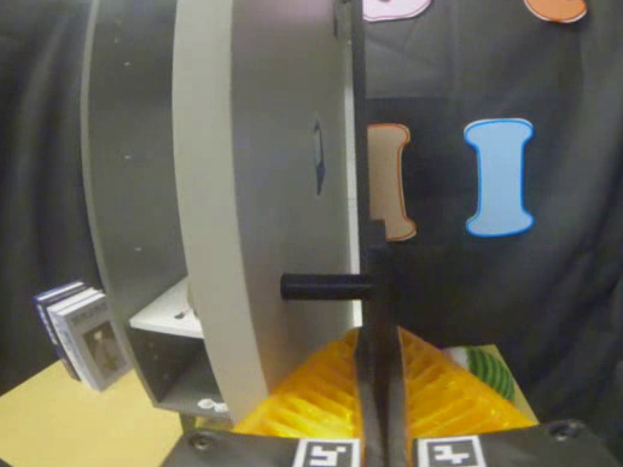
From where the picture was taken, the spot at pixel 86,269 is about 114.8 cm away.
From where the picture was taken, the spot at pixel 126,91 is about 53.2 cm away.
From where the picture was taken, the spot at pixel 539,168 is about 76.8 cm away.
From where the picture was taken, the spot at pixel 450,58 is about 73.9 cm away.
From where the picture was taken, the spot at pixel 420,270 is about 94.0 cm away.
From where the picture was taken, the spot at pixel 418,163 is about 84.5 cm away.
